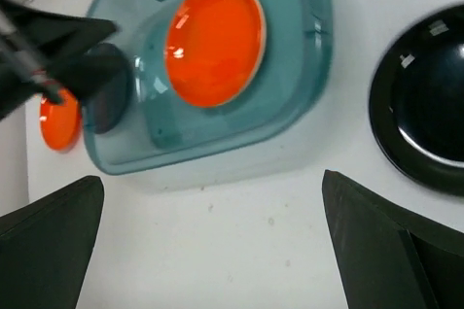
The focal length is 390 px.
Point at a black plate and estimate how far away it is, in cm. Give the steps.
Pixel: (451, 102)
Edges: (452, 8), (452, 192)
Apparent size = 192 - 8 = 184 px
Real size: about 14.4 cm
Distance = focal length * real size / apparent size = 390 * 14.4 / 184 = 30.5 cm
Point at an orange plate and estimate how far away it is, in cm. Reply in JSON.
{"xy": [216, 34], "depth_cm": 45.6}
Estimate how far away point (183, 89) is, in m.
0.48
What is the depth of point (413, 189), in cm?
32.6
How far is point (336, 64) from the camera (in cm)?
37.7
